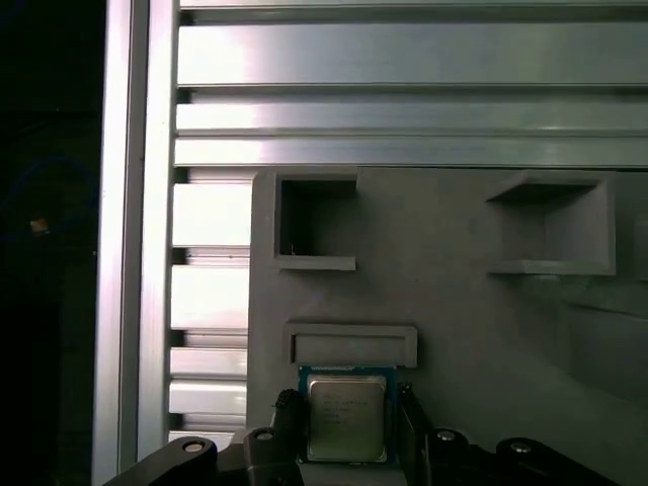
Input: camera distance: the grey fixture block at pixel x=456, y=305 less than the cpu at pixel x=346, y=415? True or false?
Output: false
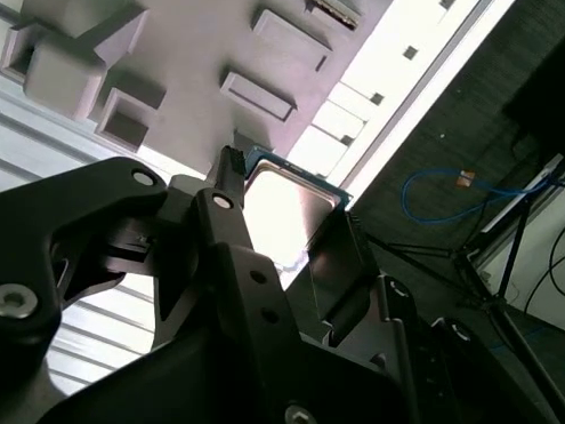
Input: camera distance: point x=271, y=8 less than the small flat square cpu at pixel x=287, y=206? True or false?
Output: false
